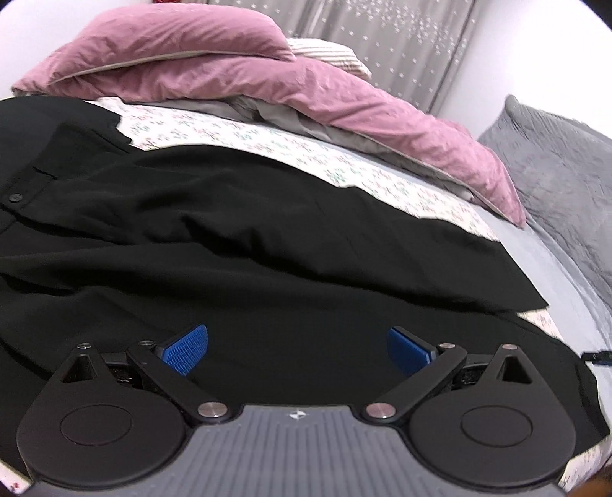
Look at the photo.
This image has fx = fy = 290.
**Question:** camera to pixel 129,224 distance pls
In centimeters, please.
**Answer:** Approximately 21.3 cm.

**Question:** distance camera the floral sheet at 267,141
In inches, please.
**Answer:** Approximately 20.5 in.

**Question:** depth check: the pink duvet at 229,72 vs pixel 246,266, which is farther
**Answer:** The pink duvet at 229,72.

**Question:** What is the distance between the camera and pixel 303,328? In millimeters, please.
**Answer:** Approximately 201 mm.

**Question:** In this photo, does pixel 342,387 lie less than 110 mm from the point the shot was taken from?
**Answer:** No.

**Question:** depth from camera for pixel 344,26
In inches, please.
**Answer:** Approximately 61.0 in.

